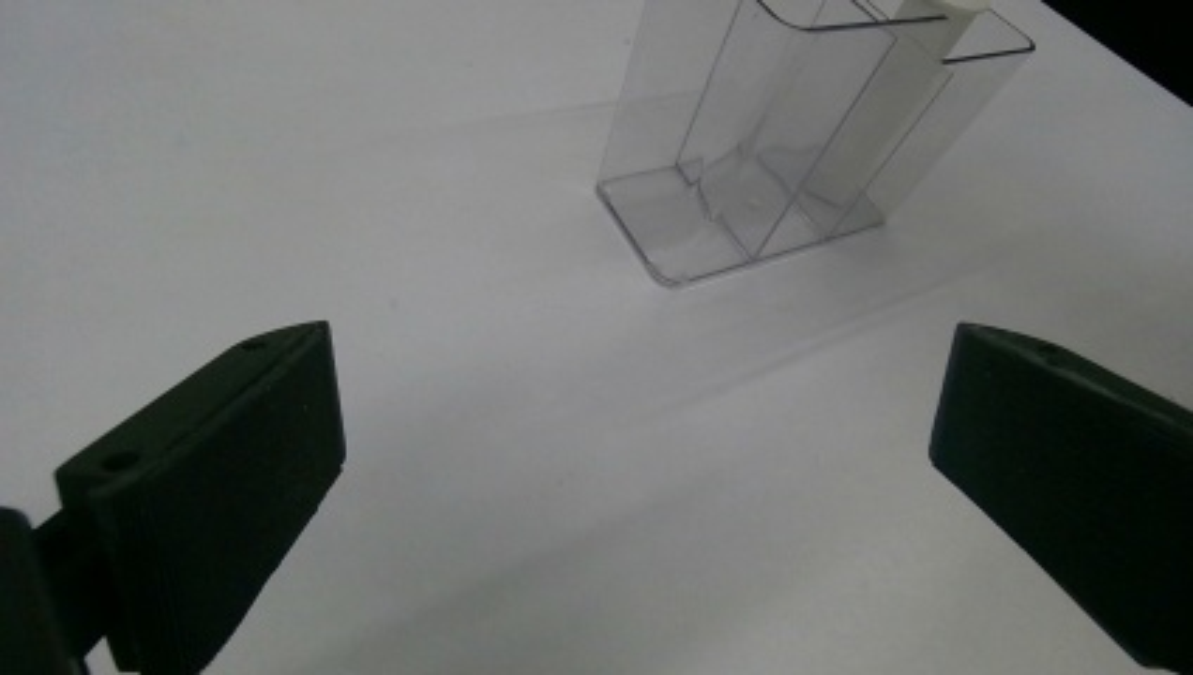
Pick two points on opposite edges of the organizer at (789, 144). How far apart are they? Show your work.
Real size ≈ 13.5 cm
Opposite edges: (606, 143), (955, 143)
Apparent size = 955 - 606 = 349 px
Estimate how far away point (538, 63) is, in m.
0.29
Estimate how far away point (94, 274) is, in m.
0.18
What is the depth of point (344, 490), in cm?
15.9
